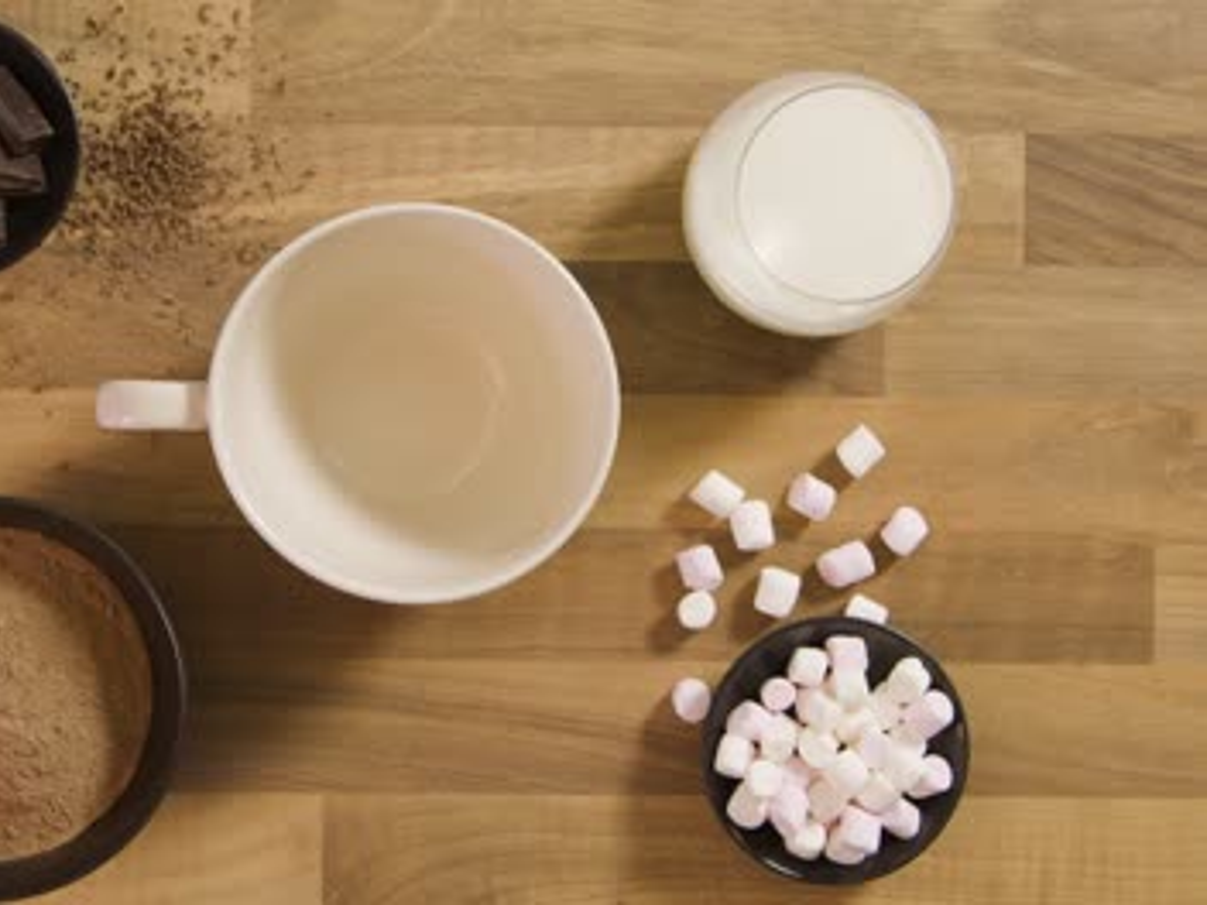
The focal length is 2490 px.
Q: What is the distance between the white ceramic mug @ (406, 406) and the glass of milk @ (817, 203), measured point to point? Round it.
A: 13 cm
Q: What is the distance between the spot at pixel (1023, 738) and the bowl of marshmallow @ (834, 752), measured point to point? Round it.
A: 7 cm
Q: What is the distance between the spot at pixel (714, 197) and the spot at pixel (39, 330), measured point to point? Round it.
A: 20 cm
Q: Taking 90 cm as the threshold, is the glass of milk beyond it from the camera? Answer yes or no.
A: no
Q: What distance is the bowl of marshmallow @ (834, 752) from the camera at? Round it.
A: 72 cm
